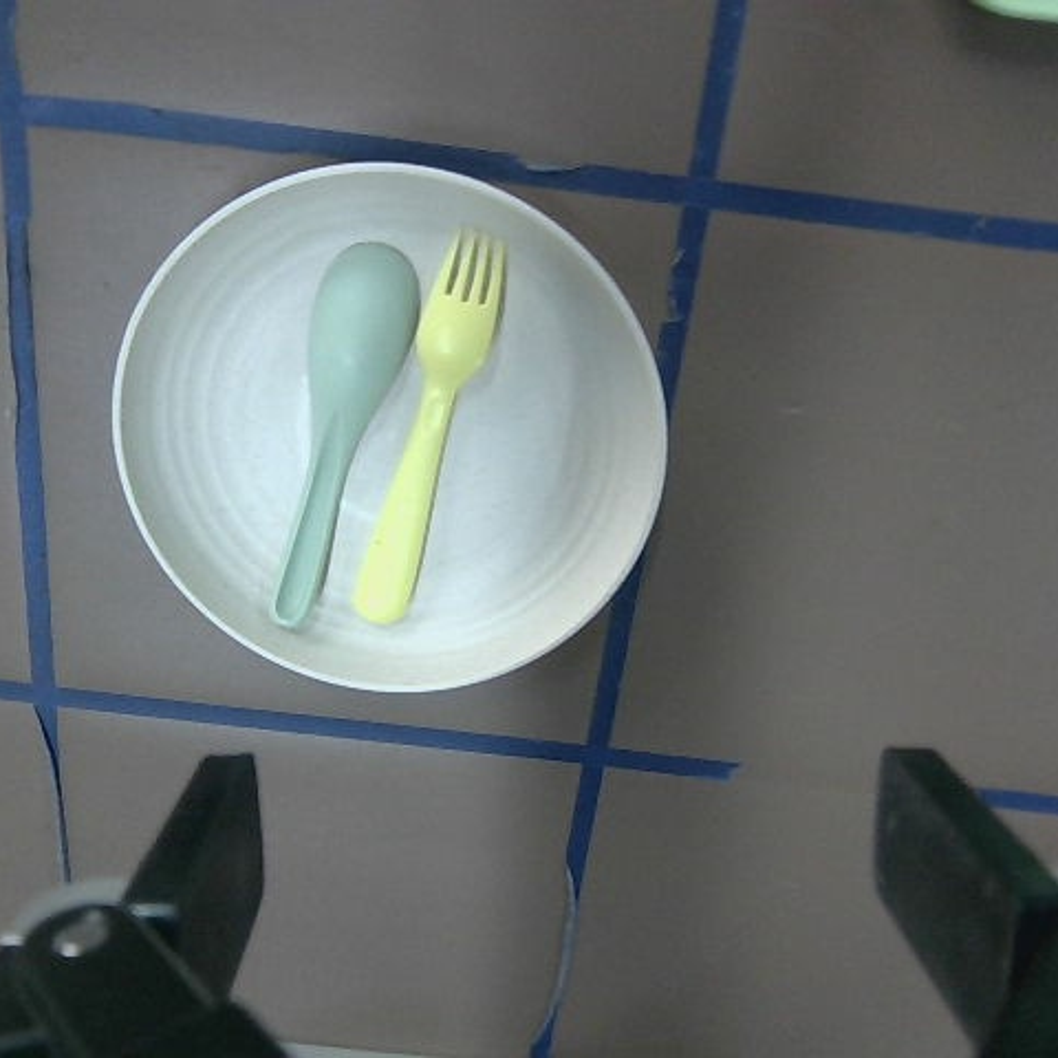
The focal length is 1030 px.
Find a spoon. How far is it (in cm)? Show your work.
Position in the image: (369, 292)
Endpoints: (303, 621), (379, 243)
Apparent span = sqrt((379 - 303)^2 + (621 - 243)^2) = 386 px
Actual span: about 14.8 cm
Distance = focal length * actual span / apparent span = 1030 * 14.8 / 386 = 39.5 cm
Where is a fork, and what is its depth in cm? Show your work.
Position in the image: (457, 329)
Endpoints: (366, 618), (485, 235)
Apparent span = sqrt((485 - 366)^2 + (618 - 235)^2) = 401 px
Actual span: about 15.5 cm
Distance = focal length * actual span / apparent span = 1030 * 15.5 / 401 = 39.8 cm
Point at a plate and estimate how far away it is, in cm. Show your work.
Position in the image: (554, 457)
Endpoints: (113, 427), (664, 427)
Apparent span = 664 - 113 = 551 px
Actual span: about 19.7 cm
Distance = focal length * actual span / apparent span = 1030 * 19.7 / 551 = 36.8 cm
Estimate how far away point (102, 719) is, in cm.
44.7
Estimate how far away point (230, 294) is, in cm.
37.1
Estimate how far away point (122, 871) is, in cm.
47.9
